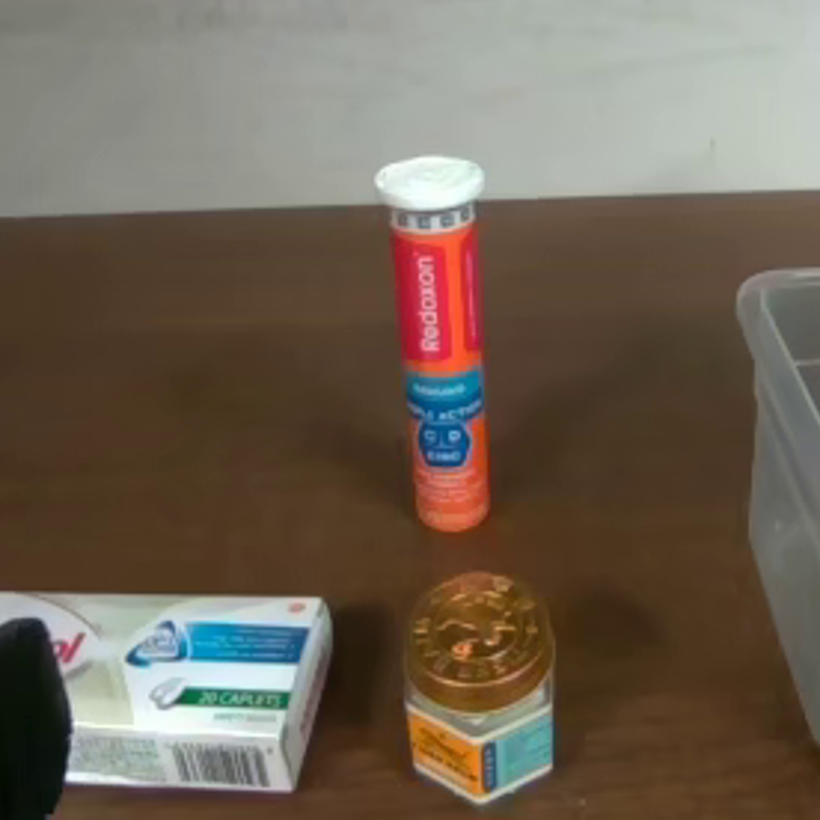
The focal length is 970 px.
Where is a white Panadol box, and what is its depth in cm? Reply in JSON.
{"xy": [191, 669], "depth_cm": 26.6}
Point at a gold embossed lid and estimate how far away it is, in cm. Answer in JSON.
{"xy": [482, 649], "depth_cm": 24.6}
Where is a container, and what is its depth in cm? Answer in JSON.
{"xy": [429, 185], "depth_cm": 29.0}
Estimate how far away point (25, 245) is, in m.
0.575
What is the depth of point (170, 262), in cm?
55.3
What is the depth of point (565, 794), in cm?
26.4
